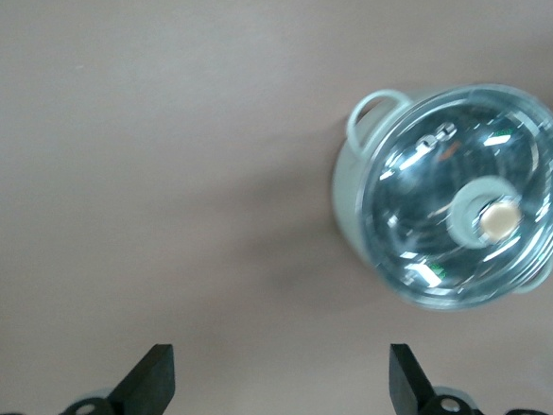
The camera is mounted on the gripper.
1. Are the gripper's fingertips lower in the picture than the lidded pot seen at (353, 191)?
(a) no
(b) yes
(b)
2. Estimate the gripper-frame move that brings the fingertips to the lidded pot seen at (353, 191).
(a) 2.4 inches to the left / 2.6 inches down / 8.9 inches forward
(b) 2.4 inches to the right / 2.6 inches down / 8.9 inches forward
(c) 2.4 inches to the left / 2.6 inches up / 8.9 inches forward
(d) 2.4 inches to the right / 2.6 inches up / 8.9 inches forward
(d)
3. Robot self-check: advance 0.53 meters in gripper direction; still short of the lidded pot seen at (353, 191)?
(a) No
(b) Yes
(a)
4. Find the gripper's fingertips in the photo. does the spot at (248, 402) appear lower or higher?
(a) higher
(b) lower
(b)
